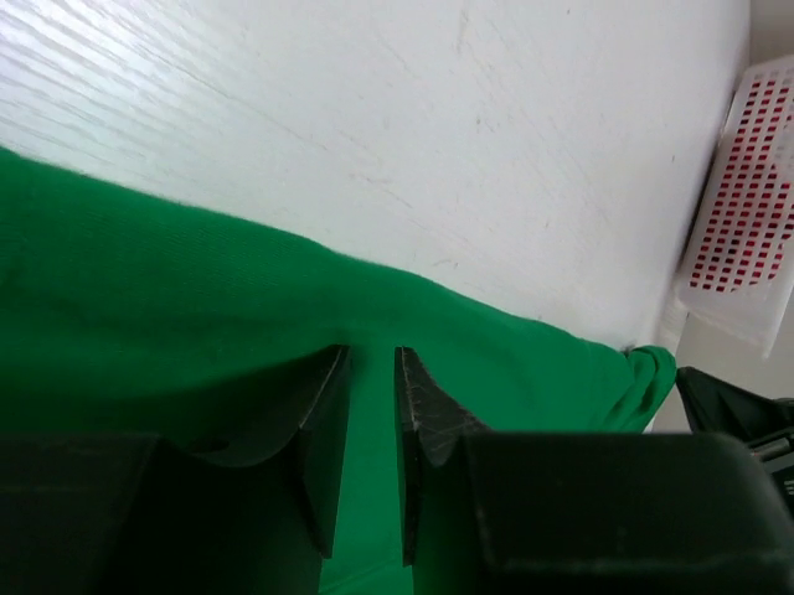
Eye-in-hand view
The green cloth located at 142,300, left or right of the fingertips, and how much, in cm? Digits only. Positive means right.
-4.4
